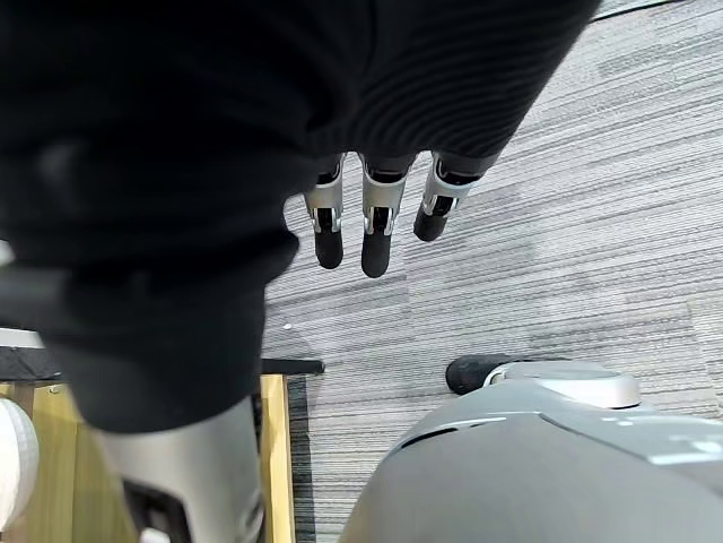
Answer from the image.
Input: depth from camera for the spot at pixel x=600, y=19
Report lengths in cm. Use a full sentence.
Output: Looking through the camera, the spot at pixel x=600, y=19 is about 54.7 centimeters away.
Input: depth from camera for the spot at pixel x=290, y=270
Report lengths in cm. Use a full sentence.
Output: Looking through the camera, the spot at pixel x=290, y=270 is about 70.6 centimeters away.
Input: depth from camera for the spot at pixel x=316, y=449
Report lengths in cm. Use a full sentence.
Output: Looking through the camera, the spot at pixel x=316, y=449 is about 61.2 centimeters away.
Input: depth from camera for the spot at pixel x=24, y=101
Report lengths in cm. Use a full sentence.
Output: Looking through the camera, the spot at pixel x=24, y=101 is about 3.5 centimeters away.
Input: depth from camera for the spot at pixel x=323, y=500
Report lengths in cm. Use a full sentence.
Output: Looking through the camera, the spot at pixel x=323, y=500 is about 59.0 centimeters away.
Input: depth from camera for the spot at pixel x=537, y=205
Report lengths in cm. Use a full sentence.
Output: Looking through the camera, the spot at pixel x=537, y=205 is about 53.7 centimeters away.
